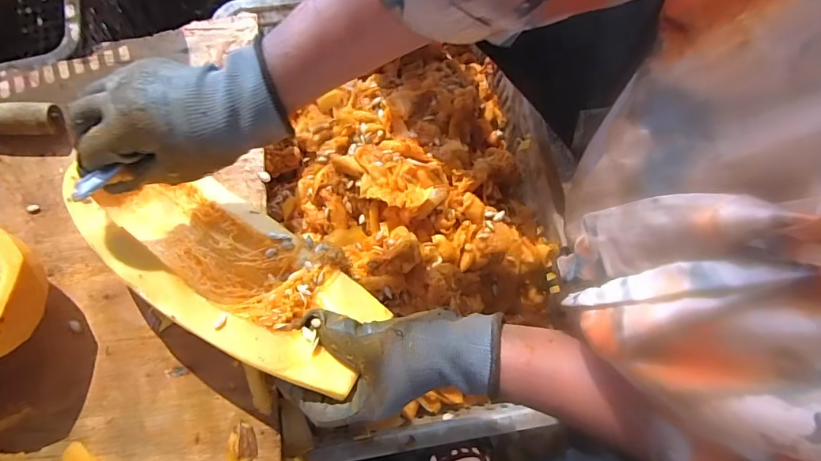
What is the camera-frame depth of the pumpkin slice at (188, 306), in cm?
37.9
